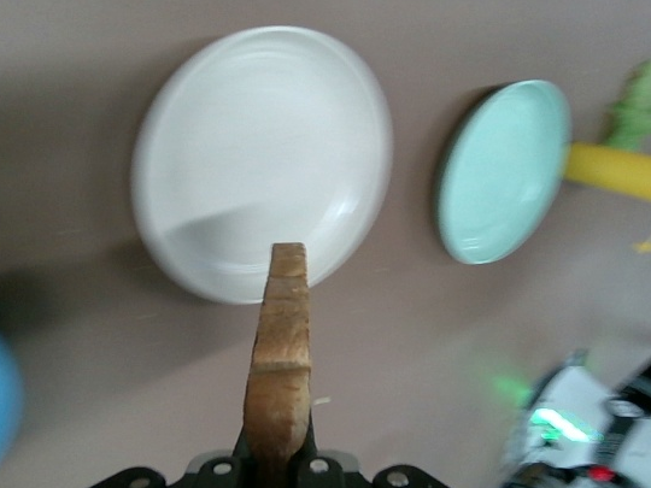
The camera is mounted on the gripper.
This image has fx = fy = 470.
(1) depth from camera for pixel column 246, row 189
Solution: about 0.340 m
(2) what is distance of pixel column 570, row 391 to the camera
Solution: about 0.885 m
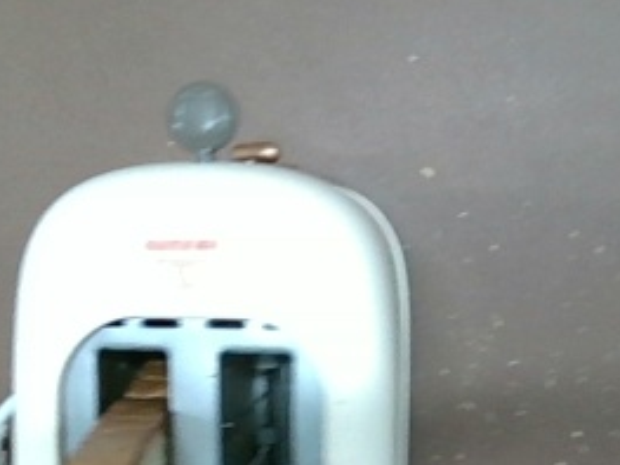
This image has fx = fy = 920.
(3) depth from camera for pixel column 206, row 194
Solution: about 0.300 m
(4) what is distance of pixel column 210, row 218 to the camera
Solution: about 0.297 m
